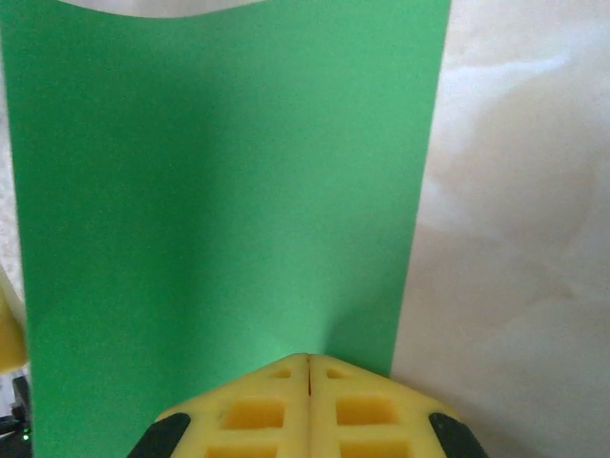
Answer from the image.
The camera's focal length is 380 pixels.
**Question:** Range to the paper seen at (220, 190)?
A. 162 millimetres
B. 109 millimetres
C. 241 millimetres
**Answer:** B

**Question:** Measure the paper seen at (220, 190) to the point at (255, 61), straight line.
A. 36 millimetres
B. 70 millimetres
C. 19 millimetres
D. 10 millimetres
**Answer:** A

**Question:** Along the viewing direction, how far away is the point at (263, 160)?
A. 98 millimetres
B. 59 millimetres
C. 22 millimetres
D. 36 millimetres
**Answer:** A

